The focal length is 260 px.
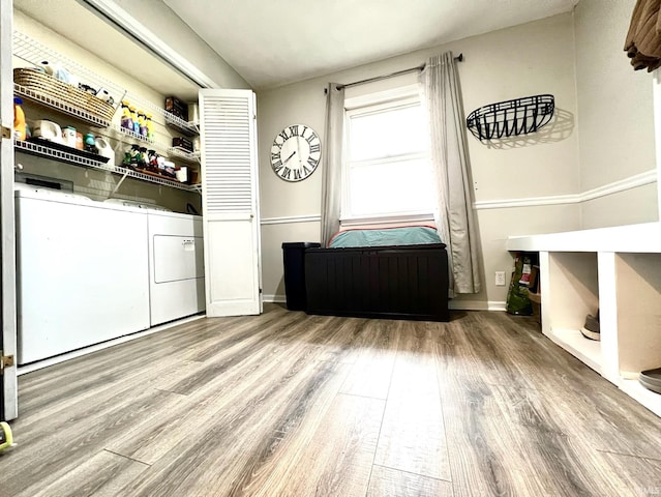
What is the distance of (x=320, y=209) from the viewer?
2.60m

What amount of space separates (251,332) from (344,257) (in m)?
0.86

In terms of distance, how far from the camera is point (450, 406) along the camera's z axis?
2.65ft

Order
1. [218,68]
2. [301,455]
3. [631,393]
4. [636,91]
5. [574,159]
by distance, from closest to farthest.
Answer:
[301,455] < [631,393] < [636,91] < [574,159] < [218,68]

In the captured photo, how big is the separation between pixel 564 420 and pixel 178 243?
229cm

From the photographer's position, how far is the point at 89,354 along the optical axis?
1.37 m

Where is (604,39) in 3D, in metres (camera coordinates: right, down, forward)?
(1.70, -1.30, 1.60)

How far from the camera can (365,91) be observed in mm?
2460

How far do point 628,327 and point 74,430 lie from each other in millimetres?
1770

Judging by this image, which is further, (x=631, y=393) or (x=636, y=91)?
(x=636, y=91)

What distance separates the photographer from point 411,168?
2.41 metres

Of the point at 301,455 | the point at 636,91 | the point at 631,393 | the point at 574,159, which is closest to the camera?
the point at 301,455

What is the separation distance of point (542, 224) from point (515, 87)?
1.11 metres

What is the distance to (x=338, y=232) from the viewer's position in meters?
2.45

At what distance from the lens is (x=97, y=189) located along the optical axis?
1.82m

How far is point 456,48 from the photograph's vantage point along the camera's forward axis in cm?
219

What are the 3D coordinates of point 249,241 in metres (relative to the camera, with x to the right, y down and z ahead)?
(-0.68, -0.06, 2.17)

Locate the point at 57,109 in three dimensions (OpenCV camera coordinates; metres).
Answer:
(-1.56, -0.80, 1.47)

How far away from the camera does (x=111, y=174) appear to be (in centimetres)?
190

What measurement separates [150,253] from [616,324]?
2391mm

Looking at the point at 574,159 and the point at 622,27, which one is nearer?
the point at 622,27

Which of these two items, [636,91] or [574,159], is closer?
[636,91]

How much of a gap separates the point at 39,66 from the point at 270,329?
79.8 inches
